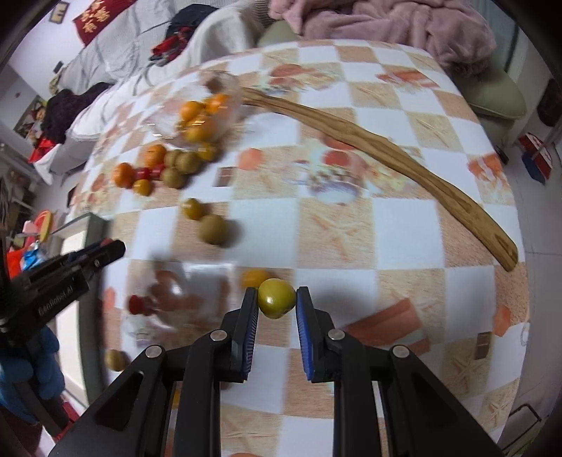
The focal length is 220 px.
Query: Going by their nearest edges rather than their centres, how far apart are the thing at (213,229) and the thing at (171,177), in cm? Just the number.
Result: 7.2
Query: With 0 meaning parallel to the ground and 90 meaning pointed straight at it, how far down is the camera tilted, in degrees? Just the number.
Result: 66
